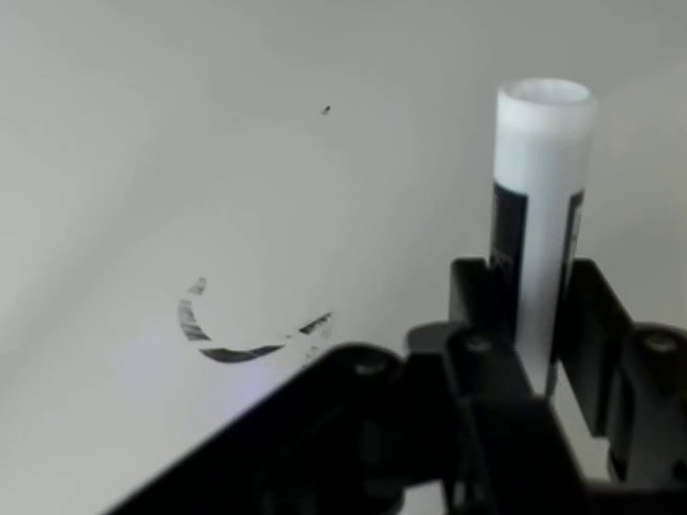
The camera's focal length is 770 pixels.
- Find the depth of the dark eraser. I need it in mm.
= dark eraser not found
